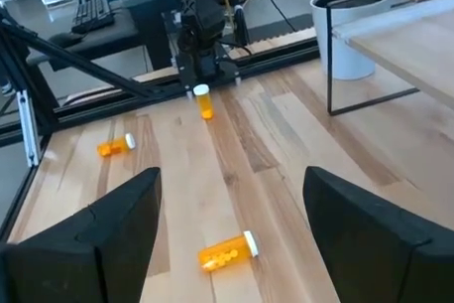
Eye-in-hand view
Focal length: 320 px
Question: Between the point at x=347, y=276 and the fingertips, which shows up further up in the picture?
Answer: the fingertips

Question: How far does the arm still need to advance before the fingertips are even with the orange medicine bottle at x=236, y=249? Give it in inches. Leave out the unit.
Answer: 7.3

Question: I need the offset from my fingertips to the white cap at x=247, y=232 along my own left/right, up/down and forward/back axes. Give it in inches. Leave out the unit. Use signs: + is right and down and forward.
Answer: (+1.4, +7.0, +7.6)

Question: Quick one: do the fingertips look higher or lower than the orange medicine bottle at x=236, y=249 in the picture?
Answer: higher

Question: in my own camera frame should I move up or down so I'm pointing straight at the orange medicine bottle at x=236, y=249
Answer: down

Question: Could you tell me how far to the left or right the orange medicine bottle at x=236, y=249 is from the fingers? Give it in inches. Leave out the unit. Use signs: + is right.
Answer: +0.9

